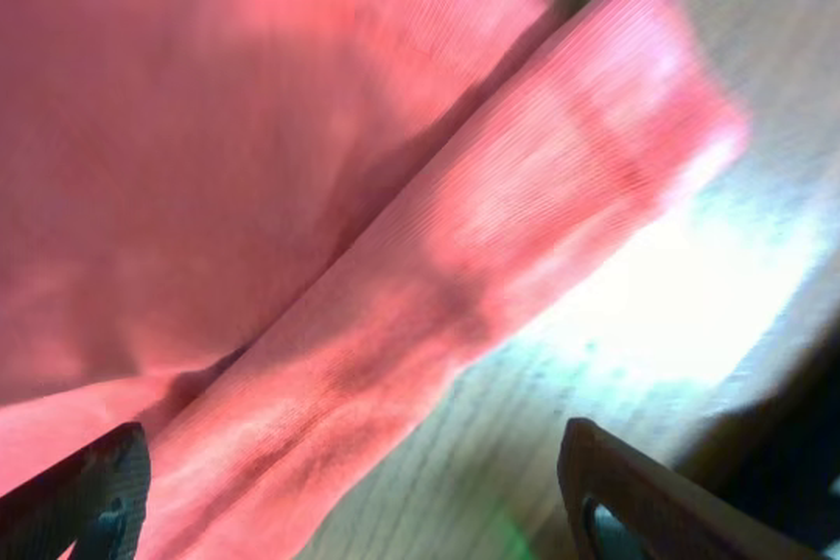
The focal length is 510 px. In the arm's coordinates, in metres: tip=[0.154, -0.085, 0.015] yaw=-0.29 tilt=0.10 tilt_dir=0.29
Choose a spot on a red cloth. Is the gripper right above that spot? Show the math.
Red cloth: pixel (308, 181)
Spot straight below the gripper: (339, 381)
Offset right in the image ≈ -0.007 m
Offset up in the image ≈ 0.047 m
Image right, in the arm's axes = (cos(yaw), sin(yaw)) = (cos(-0.29), sin(-0.29)) = (0.958, -0.286)
Image up, in the arm's axes = (-sin(yaw), cos(yaw)) = (0.286, 0.958)
Move = offset right · image right + offset up · image up = -0.007 · (0.958, -0.286) + 0.047 · (0.286, 0.958) = (0.007, 0.047) m
Target = tip + move = (0.154, -0.085) + (0.007, 0.047) = (0.161, -0.038) m
Distance to move = √(0.007² + 0.047²) = 0.048 m
Lined up (within 0.02 m)? 0.048 ≥ 0.02, so no
